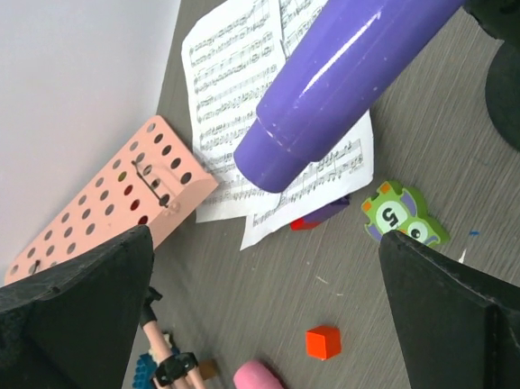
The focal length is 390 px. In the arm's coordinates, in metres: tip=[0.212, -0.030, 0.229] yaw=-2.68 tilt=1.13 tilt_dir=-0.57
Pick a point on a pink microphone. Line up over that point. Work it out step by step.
Pink microphone: at (258, 385)
Where the gripper would land: (480, 217)
Error right in the image: about -0.223 m
Error up in the image: about -0.195 m
Image right, in the arm's axes = (cos(yaw), sin(yaw)) = (cos(-2.68), sin(-2.68)) = (-0.895, -0.445)
Image up, in the arm's axes = (-sin(yaw), cos(yaw)) = (0.445, -0.895)
Move = error right * image right + error up * image up = -0.223 * (-0.895, -0.445) + (-0.195) * (0.445, -0.895) = (0.113, 0.274) m
Goal = tip + move = (0.212, -0.030) + (0.113, 0.274) = (0.325, 0.244) m
Distance to move = sqrt(0.113^2 + 0.274^2) = 0.296 m
Lined up to begin with (within 0.02 m)? 0.296 >= 0.02, so no
